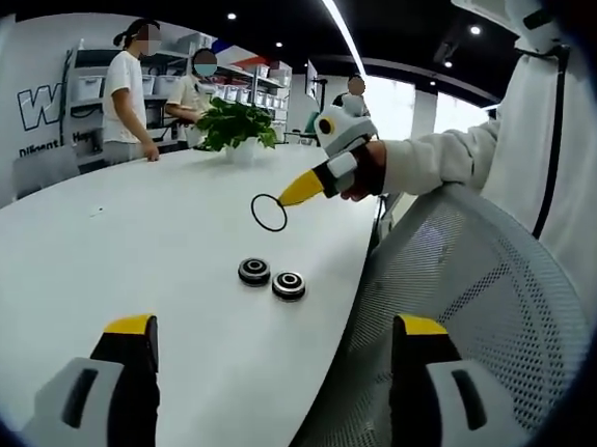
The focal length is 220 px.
**Question:** From the camera, how far is the point at column 299, row 242? Answer in a sentence.
**Answer:** The image puts the point at column 299, row 242 at a depth of 396 mm.

**Question:** Work out how far the point at column 352, row 152 is from the camera's viewpoint. Answer in a sentence.
**Answer:** The scene depth at the point at column 352, row 152 is 242 mm.

**Question:** The point at column 272, row 350 and the point at column 384, row 176: which is further from the camera? Answer in a sentence.
**Answer:** When the point at column 272, row 350 and the point at column 384, row 176 are compared by camera distance, the farther is the point at column 384, row 176.

**Question:** Find the depth of the point at column 430, row 94. Answer in a sentence.
**Answer:** The image puts the point at column 430, row 94 at a depth of 3953 mm.

**Question:** camera to the point at column 193, row 87 distance pls
Answer in a sentence.
**Answer:** The distance between the lens and the point at column 193, row 87 is 1250 mm.

**Question:** Report the depth value at the point at column 151, row 319. Answer in a sentence.
**Answer:** The range from the camera to the point at column 151, row 319 is 84 mm.

**Question:** What's the straight distance from the point at column 430, row 94 over to the point at column 151, row 319? Answer in a sentence.
**Answer:** The point at column 151, row 319 lies at a distance from the point at column 430, row 94 of about 6022 mm.

